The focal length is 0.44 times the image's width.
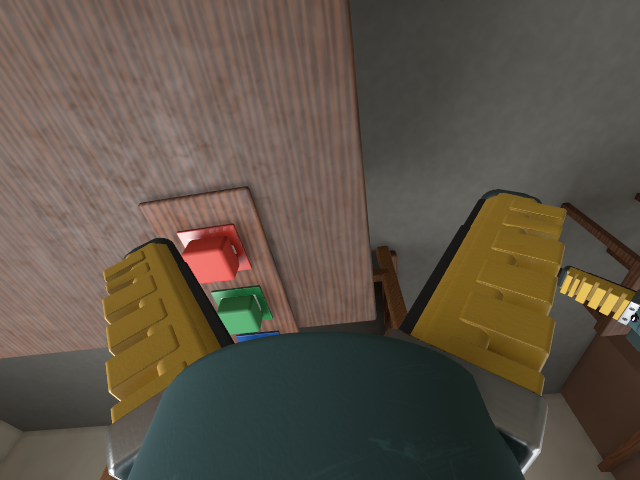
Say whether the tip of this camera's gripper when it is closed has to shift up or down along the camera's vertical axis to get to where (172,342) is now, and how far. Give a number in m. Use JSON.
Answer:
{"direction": "down", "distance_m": 0.022}

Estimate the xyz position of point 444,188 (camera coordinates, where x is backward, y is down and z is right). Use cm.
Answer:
(-142.6, -24.9, 60.1)

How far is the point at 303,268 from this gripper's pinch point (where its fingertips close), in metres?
0.617

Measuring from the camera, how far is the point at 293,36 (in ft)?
1.456

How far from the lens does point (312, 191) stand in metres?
0.601

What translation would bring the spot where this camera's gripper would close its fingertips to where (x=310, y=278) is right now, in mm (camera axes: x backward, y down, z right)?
(-632, 95, -26)

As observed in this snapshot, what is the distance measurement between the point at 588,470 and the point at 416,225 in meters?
2.445

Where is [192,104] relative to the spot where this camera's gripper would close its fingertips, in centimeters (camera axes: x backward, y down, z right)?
(-38.4, -23.3, -21.8)

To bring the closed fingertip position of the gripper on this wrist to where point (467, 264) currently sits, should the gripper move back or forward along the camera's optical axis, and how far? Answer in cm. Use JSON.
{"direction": "back", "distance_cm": 4.3}

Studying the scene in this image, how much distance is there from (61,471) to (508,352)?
14.279 ft

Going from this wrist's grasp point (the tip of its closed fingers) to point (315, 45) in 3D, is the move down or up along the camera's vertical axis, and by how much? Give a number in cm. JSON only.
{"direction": "up", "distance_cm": 29.9}

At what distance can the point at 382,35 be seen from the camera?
1.060 m

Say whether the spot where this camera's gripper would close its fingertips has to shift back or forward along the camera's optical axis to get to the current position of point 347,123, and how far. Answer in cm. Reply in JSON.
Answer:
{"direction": "forward", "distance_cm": 40.2}

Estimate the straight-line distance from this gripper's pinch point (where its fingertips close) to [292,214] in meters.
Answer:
0.523

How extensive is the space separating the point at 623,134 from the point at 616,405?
190.6cm

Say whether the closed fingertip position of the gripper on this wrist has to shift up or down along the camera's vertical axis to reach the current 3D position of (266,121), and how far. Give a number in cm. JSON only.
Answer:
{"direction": "up", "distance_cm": 21.1}

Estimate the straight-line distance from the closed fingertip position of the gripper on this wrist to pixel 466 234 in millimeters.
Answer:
52

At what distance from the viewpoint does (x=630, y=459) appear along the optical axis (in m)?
1.972

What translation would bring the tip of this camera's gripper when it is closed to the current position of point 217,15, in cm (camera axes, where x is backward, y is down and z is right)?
(-31.1, -32.9, -15.0)

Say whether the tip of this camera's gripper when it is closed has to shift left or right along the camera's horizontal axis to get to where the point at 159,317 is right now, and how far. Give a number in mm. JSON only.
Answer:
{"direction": "left", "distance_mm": 44}
